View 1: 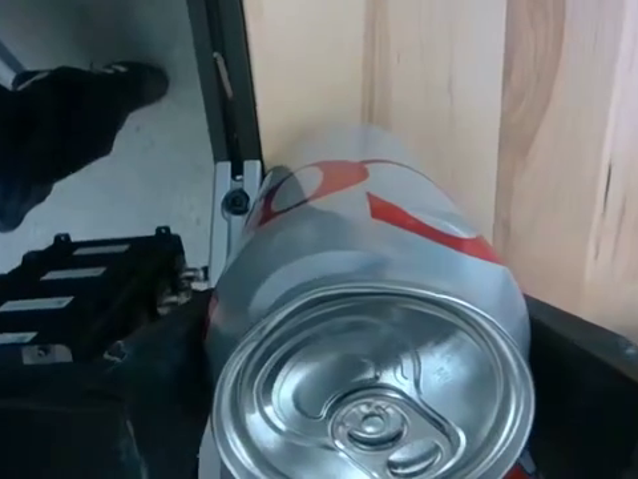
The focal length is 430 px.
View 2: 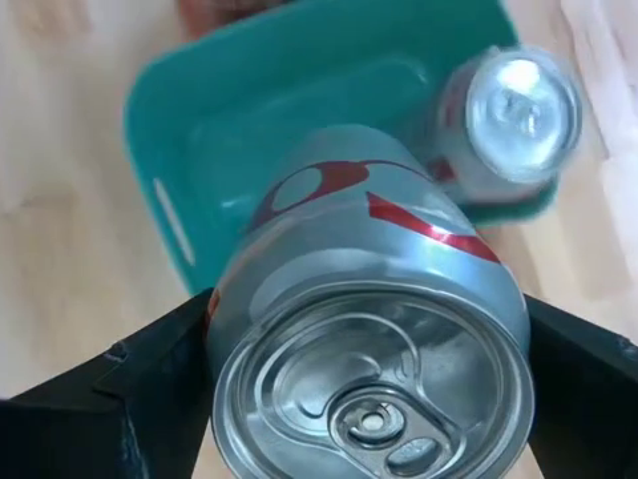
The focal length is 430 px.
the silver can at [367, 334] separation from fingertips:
45 mm
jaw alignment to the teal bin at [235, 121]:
69 mm to the left / 29 mm up
